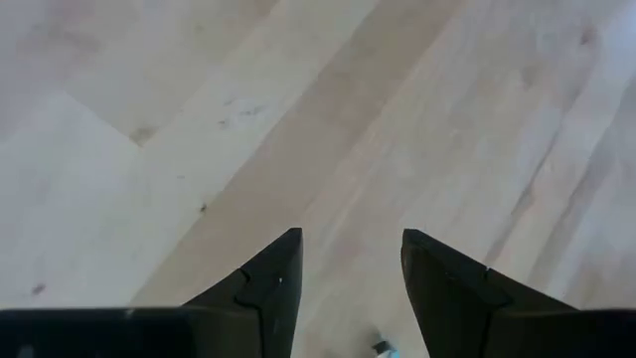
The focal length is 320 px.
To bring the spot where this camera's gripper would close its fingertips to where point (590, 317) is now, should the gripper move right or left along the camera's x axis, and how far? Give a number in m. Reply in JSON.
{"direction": "right", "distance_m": 0.024}

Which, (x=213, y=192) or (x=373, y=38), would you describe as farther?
(x=373, y=38)

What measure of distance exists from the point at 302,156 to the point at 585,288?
0.949 feet

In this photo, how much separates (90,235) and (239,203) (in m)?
0.076

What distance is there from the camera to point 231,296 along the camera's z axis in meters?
0.062

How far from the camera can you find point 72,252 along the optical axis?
159 mm

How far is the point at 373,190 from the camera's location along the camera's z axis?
0.217 meters

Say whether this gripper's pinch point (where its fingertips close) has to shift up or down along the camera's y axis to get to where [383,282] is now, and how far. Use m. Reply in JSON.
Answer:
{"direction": "down", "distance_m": 0.049}

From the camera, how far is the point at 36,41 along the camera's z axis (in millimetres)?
155

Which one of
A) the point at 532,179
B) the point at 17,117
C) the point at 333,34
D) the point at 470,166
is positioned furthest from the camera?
the point at 532,179

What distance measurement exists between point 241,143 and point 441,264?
0.140 metres

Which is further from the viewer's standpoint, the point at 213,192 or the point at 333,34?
the point at 333,34

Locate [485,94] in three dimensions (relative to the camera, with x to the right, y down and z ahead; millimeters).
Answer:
(130, -69, 252)

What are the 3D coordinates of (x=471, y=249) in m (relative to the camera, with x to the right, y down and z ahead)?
(0.115, 0.051, 0.245)

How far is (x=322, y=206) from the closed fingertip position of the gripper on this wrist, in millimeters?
95

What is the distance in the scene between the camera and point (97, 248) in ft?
0.533

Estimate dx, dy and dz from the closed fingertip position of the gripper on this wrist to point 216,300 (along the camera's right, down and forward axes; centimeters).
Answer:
(-3.0, 0.3, -4.9)

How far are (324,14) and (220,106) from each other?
0.091 metres

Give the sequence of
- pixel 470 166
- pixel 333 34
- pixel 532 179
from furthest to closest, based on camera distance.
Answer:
1. pixel 532 179
2. pixel 470 166
3. pixel 333 34

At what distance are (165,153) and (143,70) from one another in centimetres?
4.6

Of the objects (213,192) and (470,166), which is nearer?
(213,192)

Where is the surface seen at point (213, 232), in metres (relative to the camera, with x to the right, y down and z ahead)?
(-0.061, 0.028, 0.181)

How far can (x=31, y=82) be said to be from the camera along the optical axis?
15.4 cm

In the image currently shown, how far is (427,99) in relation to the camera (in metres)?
0.233

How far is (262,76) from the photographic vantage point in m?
0.192

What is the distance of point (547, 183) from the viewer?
0.897ft

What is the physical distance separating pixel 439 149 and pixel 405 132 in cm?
3.1
